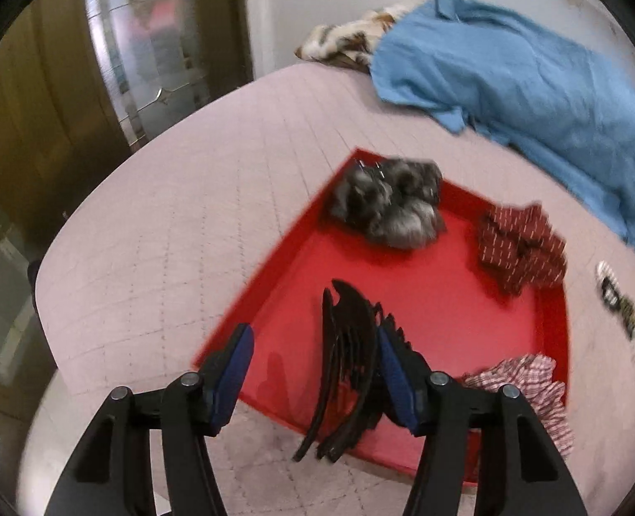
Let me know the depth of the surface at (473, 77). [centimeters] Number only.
33.0

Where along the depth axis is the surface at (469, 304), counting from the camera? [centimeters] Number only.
17.6

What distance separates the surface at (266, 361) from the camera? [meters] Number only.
0.147

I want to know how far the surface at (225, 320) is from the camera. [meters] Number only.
0.128

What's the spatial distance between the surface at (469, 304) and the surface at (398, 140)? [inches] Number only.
10.0

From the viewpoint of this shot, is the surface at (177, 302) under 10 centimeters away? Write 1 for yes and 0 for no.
0

